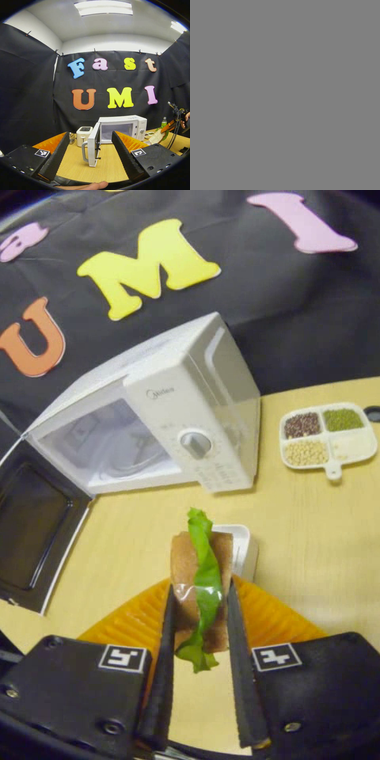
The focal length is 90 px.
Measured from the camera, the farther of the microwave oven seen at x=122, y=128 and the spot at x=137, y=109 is the spot at x=137, y=109.
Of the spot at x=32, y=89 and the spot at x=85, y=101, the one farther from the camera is the spot at x=85, y=101.
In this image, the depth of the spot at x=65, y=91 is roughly 103.8 centimeters.
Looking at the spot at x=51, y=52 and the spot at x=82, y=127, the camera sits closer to the spot at x=82, y=127.
